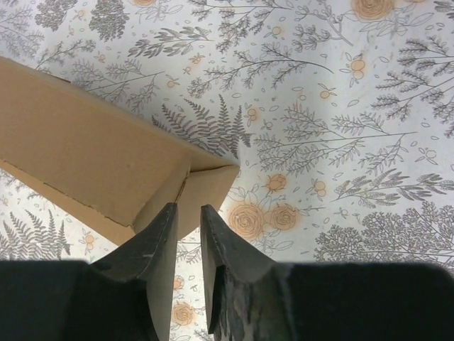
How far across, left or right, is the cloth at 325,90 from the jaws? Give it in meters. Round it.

About 0.15 meters right.

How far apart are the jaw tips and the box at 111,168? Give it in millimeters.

Estimated at 56 millimeters.

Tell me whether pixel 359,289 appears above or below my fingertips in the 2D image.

Pixel 359,289 appears below the fingertips in the 2D image.

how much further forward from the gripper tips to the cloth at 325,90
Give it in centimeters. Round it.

The cloth at 325,90 is 20 centimeters ahead.

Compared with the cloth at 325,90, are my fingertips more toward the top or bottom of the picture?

The fingertips are closer to the bottom edge than the cloth at 325,90.

